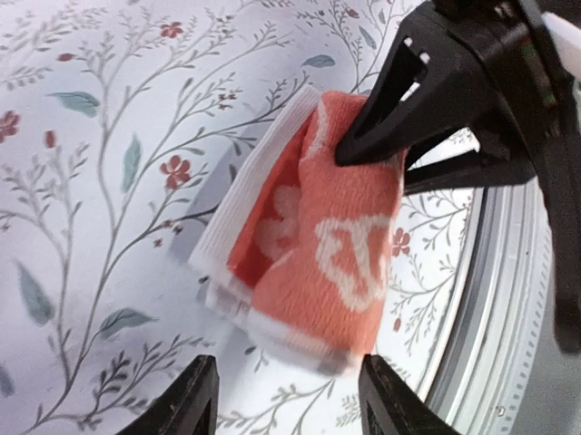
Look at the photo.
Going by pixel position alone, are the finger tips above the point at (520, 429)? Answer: yes
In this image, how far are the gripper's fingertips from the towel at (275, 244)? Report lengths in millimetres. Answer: 56 millimeters
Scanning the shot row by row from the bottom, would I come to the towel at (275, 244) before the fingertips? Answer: no
